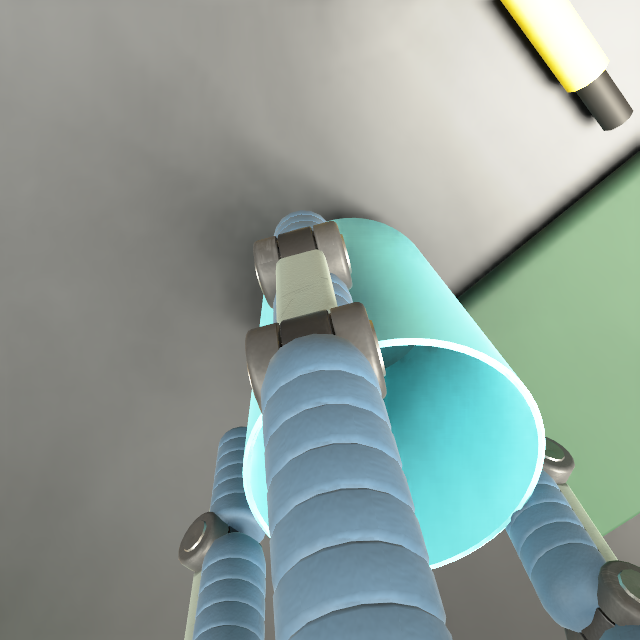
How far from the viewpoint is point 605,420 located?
0.794 ft

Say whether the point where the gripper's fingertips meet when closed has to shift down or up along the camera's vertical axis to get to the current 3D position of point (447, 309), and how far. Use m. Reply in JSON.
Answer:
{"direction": "up", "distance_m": 0.021}

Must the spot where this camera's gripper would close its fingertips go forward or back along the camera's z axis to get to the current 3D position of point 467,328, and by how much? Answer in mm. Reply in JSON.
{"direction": "back", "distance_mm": 43}

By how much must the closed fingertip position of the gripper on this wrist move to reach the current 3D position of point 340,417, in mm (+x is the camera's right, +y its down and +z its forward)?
(-4, -8, -107)

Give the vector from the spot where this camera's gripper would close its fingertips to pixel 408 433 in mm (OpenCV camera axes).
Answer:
(21, 16, 11)

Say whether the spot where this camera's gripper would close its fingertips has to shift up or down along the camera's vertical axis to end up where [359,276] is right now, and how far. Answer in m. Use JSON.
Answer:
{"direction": "up", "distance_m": 0.029}

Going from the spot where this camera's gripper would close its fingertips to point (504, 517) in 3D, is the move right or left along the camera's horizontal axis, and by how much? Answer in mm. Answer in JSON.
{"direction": "right", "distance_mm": 37}

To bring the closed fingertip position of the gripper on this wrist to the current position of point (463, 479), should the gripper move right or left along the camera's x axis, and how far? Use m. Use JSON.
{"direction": "right", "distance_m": 0.031}

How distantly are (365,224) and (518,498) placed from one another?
0.304ft

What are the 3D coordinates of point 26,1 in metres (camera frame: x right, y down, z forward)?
(-0.082, -0.089, 0.171)

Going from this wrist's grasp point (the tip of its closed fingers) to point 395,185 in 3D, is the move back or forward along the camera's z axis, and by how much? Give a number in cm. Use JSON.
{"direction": "forward", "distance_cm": 2.8}

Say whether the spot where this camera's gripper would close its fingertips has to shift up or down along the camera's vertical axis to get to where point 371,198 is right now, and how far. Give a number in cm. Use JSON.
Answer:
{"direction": "up", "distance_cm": 5.9}

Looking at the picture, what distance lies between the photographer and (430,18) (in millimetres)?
181

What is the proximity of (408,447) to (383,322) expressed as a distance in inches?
2.72

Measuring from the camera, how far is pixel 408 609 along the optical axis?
52mm

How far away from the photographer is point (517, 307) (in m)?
0.216

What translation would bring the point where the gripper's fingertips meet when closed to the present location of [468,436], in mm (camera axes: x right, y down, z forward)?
(34, 13, -8)

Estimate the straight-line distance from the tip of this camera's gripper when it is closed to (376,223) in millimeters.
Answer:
55

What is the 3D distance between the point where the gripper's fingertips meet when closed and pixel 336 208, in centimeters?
6.3

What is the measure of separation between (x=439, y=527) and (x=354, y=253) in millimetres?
74
